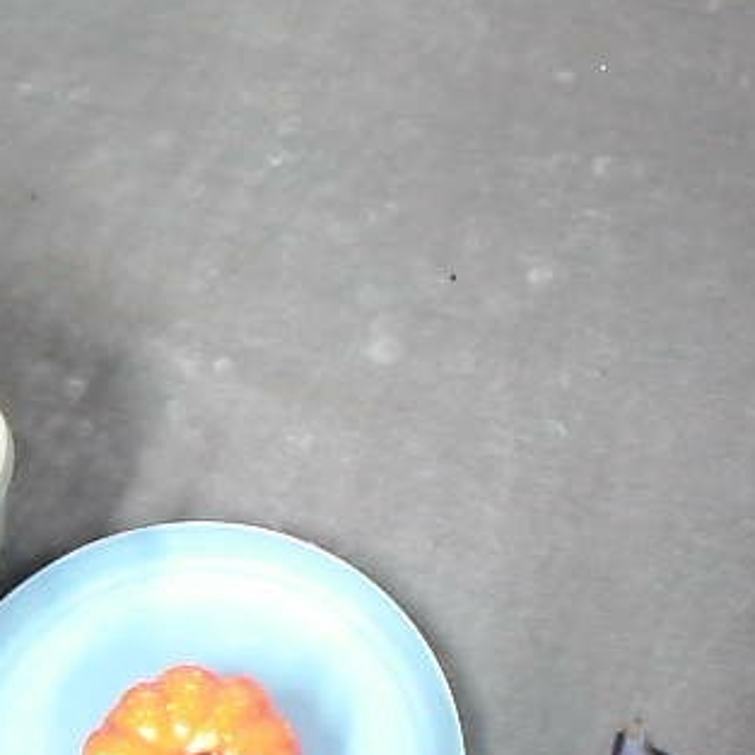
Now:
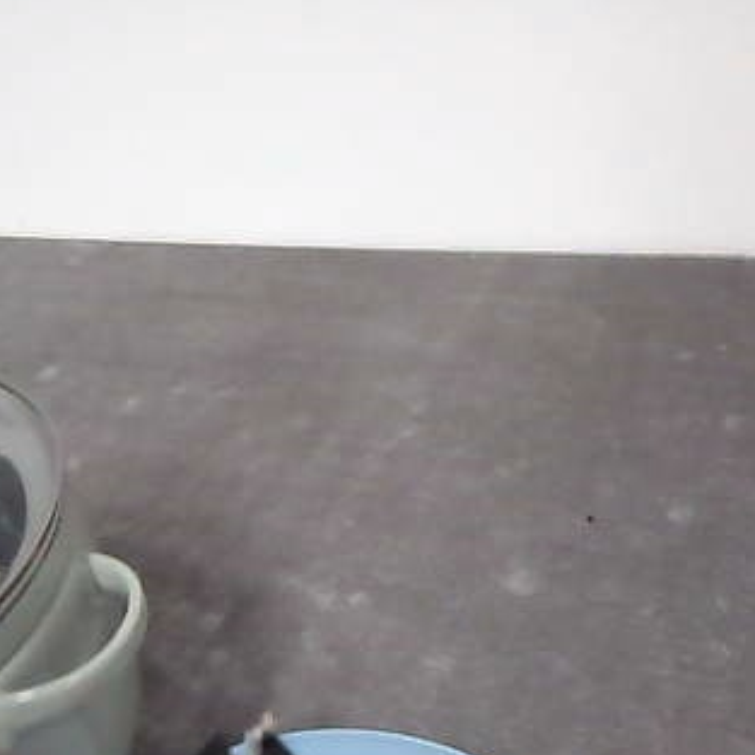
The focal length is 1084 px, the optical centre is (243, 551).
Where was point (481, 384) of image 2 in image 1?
[355, 101]
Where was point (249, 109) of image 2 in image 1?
out of view
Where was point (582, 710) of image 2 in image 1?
[427, 489]
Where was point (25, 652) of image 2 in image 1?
out of view
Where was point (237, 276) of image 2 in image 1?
out of view
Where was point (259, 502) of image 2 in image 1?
[120, 243]
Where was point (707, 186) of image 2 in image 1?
out of view
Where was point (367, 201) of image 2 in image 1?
out of view
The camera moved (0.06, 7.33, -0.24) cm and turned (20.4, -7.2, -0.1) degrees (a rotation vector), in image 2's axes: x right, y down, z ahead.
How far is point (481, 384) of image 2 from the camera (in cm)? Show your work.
In image 1: (355, 101)
Lens distortion: small
Without the rotation = (355, 101) rotated by (-20.4, 7.2, 0.1) degrees = (483, 507)
Parallax in y = 507 - 384 = 123 px
Pixels from centre = 507 - 551 = -44 px
Depth = (focal length · move down - pixels from centre · move ahead) / parallax = (1084 · 7.33 - (-44) · (-0.24)) / 123 = (7945.72 - 10.56) / 123 = 7935.16 / 123 = 64.5 cm
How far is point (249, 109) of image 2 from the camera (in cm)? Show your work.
In image 1: out of view, so can't triangulate
Depth ≈ 78.4 cm
